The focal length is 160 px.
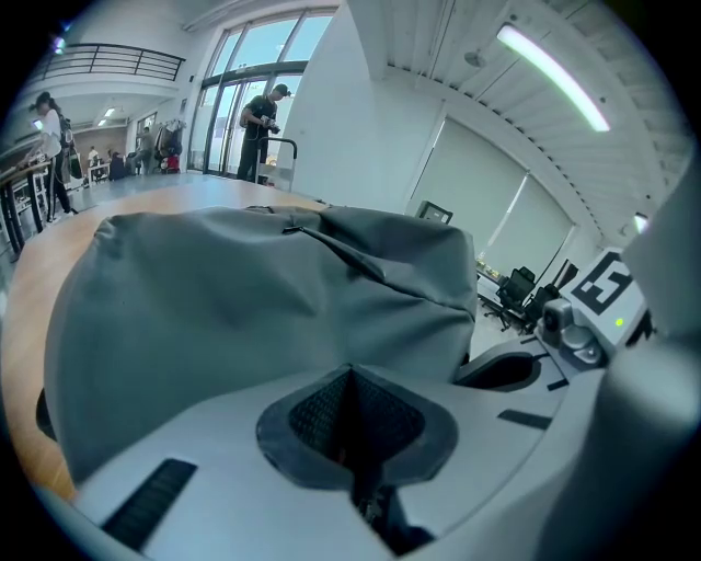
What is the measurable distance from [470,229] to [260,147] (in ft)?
11.151

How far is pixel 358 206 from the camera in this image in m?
2.606

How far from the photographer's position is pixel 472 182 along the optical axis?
2100mm

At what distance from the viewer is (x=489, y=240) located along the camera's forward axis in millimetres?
2474

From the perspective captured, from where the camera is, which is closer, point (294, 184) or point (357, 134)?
point (357, 134)

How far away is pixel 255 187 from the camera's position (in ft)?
2.194

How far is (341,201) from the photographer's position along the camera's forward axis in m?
2.615

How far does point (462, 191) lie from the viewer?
221.9 cm

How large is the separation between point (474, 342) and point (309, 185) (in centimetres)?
337.5

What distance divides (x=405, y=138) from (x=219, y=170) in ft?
13.402

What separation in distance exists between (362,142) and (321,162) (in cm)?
72.1

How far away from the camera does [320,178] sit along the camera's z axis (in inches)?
97.35

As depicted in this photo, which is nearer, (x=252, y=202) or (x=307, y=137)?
(x=252, y=202)

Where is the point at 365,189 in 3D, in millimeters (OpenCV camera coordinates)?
(257, -1522, 2451)

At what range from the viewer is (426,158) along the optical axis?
2034 millimetres

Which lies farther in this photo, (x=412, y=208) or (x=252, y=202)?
(x=412, y=208)

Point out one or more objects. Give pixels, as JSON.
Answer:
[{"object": "grey backpack", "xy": [251, 307]}]

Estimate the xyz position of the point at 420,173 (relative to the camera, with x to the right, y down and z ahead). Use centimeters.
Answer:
(109.3, -169.7, 217.0)
